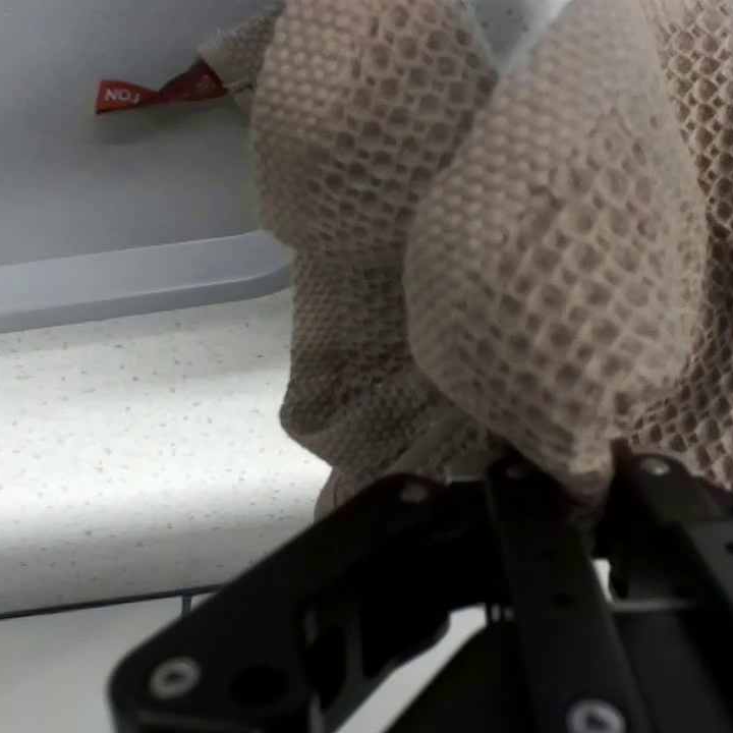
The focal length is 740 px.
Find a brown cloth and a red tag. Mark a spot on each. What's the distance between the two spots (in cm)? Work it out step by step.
Brown cloth: pixel (546, 220), depth ~ 11.7 cm
Red tag: pixel (196, 85), depth ~ 24.9 cm
Difference in the image plane ~ 11.6 cm
Depth difference = 24.9 - 11.7 = 13.2 cm
Straight-line distance = sqrt(difference in the image plane**2 + depth difference**2) = sqrt(11.6**2 + 13.2**2) = 17.6 cm
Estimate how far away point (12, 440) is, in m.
0.34
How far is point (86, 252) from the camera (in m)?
0.28
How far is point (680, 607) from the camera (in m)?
0.09
